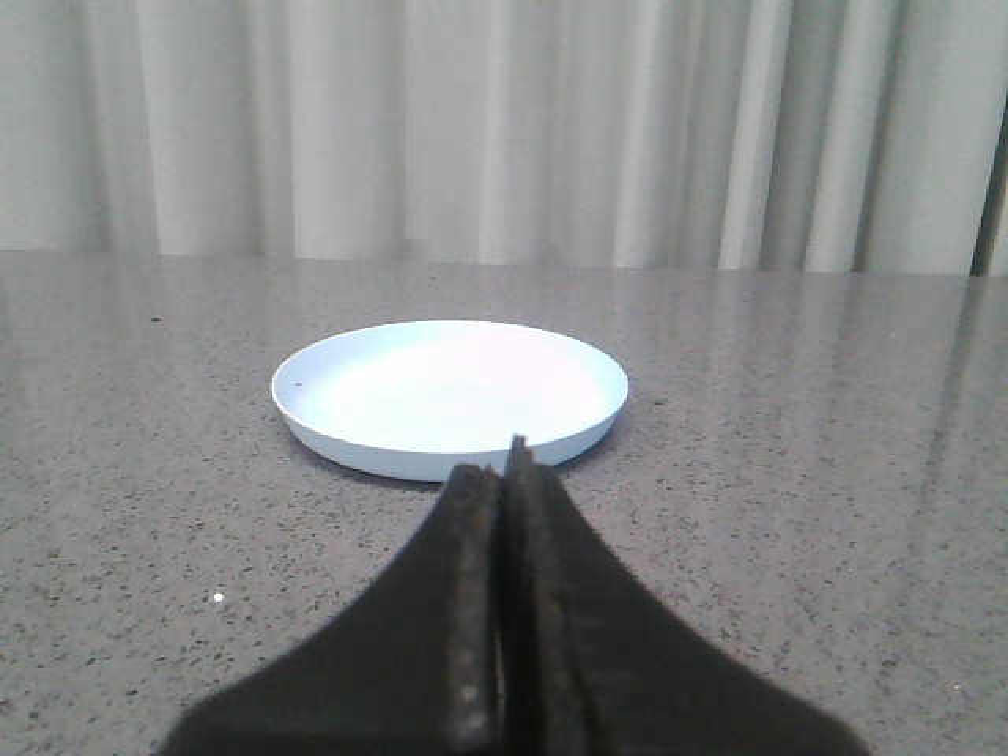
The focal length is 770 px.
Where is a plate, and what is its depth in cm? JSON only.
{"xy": [400, 400], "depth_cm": 42.3}
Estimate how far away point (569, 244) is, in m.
0.763
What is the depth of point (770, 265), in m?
0.771
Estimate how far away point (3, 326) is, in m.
0.529
